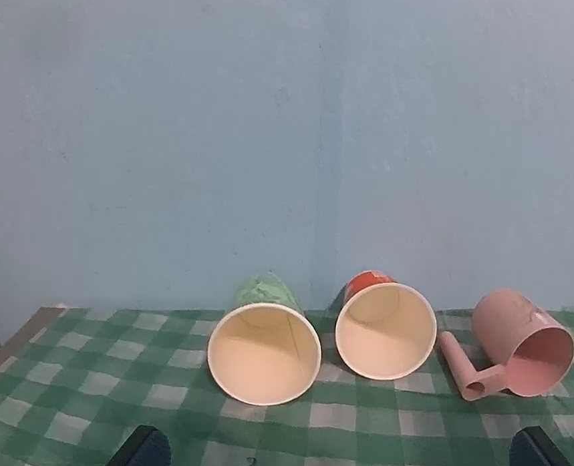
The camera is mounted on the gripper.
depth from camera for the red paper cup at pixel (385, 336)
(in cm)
The image puts the red paper cup at pixel (385, 336) at a depth of 38.4 centimetres.
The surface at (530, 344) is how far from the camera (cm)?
The camera sees the surface at (530, 344) at a depth of 33.5 centimetres.
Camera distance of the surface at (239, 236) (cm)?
The distance from the camera to the surface at (239, 236) is 44.5 centimetres.
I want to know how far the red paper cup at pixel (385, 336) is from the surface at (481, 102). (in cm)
The vector from the red paper cup at pixel (385, 336) to the surface at (481, 102) has a length of 26.9 centimetres.
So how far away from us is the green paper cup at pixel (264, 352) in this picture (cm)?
The range from the camera to the green paper cup at pixel (264, 352) is 35.1 centimetres.
